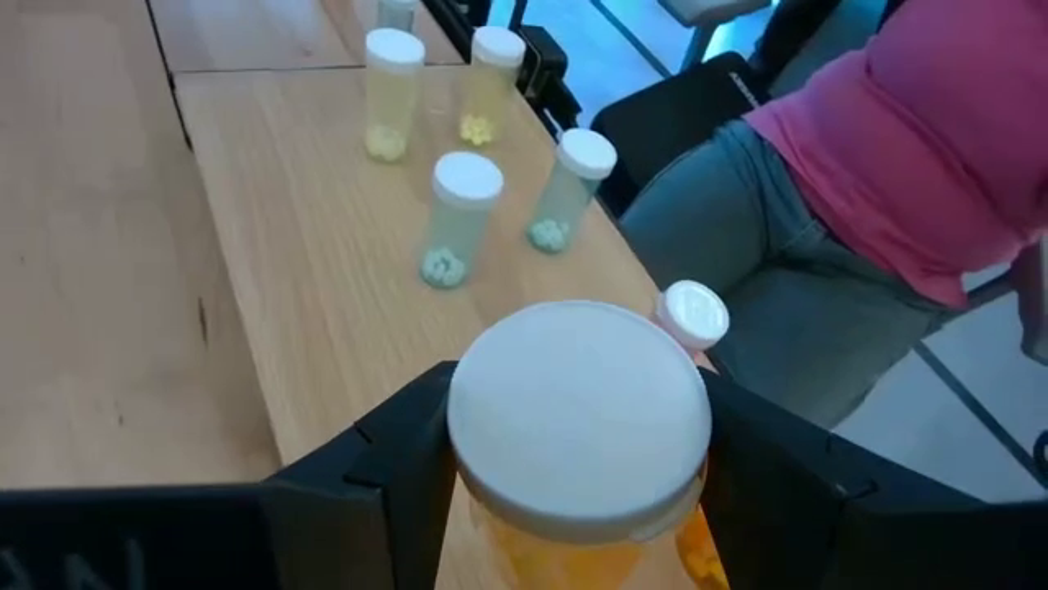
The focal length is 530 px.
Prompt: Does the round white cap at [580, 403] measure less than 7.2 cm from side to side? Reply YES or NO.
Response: YES

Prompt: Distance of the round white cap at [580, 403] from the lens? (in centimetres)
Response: 9

